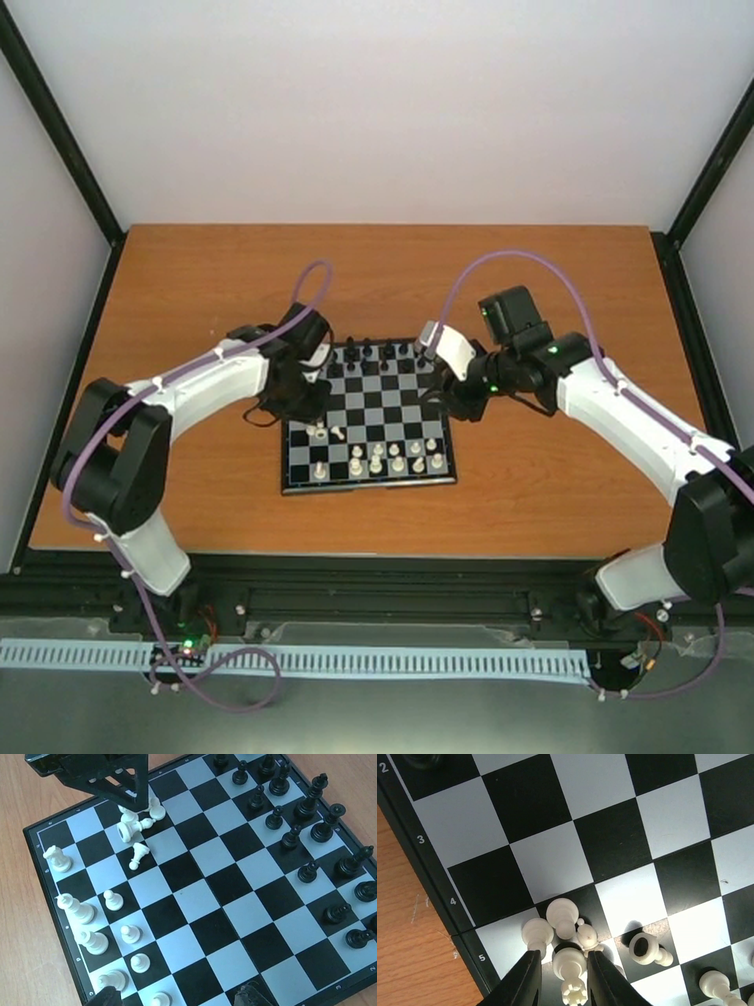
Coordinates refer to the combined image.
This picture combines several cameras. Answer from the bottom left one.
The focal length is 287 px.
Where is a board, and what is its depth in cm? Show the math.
Location: (193, 901)
Edge pixels: (71, 971), (356, 839)
Span in pixels = √((356 − 71)² + (971 − 839)²) = 314 px
Physical span ≈ 28.1 cm
Depth = focal length × physical span / span in pixels = 287 × 28.1 / 314 = 25.7 cm
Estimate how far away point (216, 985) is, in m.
0.230
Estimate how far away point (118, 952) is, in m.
0.246
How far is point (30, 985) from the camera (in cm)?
26.0
